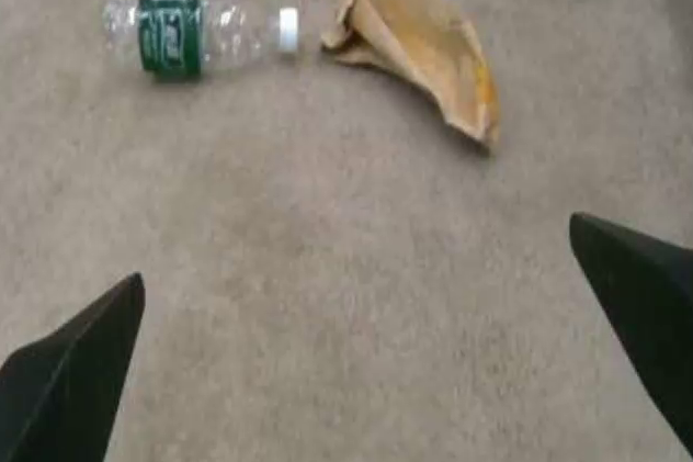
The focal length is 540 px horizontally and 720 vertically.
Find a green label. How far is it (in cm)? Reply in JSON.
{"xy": [169, 11], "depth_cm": 46.6}
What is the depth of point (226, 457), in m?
0.30
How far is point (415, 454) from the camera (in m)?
0.30
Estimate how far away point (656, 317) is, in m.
0.10
